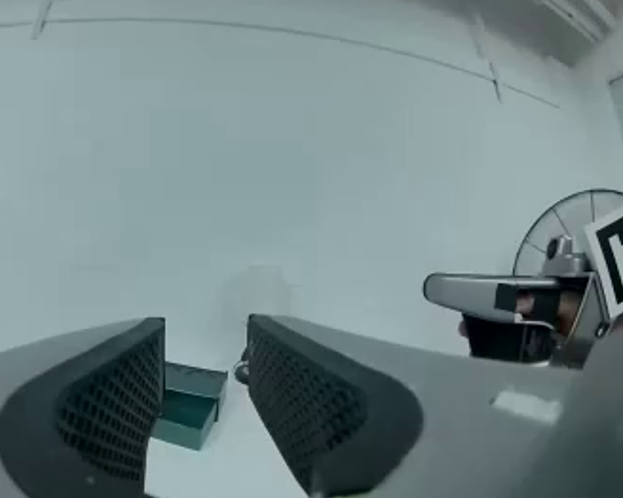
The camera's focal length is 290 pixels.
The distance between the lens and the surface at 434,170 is 131.8 cm.
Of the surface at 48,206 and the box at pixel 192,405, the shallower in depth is the box at pixel 192,405.
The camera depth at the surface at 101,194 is 85.5 cm.
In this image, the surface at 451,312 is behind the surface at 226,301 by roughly 30.9 cm.
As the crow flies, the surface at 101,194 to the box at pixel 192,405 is 78.2 cm.
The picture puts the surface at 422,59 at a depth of 134.5 cm.
